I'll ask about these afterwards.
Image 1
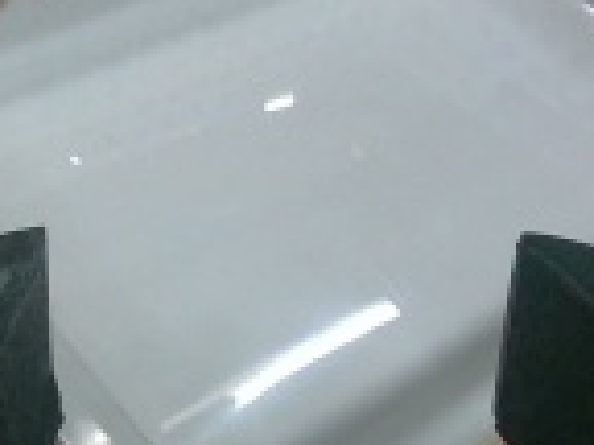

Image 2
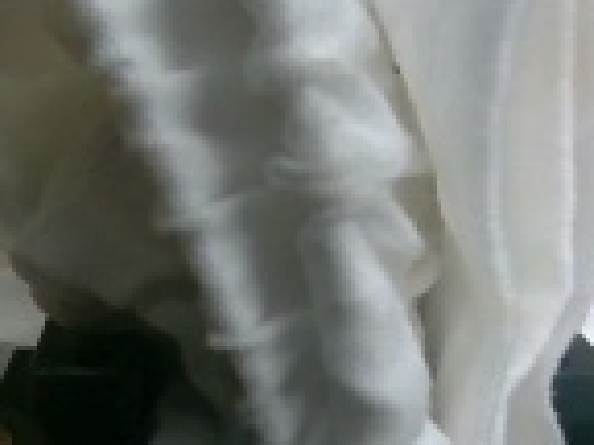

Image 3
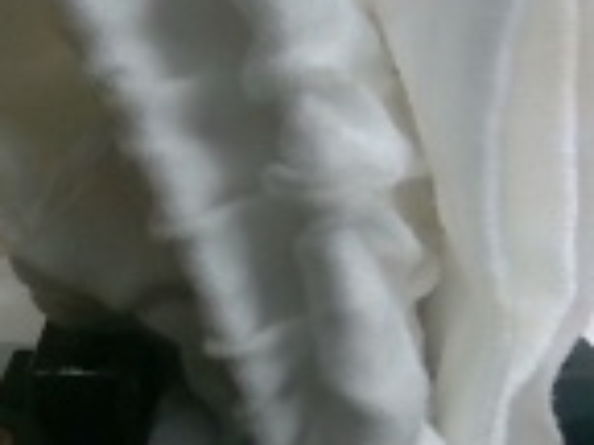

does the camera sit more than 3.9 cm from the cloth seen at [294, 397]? Yes.
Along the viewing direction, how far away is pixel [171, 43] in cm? 6.6
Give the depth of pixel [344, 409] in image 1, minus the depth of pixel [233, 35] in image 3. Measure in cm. 16.1
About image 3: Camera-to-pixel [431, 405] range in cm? 6.7
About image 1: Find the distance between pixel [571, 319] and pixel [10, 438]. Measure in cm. 5.6
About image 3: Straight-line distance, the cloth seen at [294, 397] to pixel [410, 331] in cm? 1.0
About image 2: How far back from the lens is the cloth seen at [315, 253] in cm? 6.4
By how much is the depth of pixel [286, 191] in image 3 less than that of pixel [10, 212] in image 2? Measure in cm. 2.6
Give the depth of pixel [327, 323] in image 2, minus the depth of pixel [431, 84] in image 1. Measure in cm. -25.3
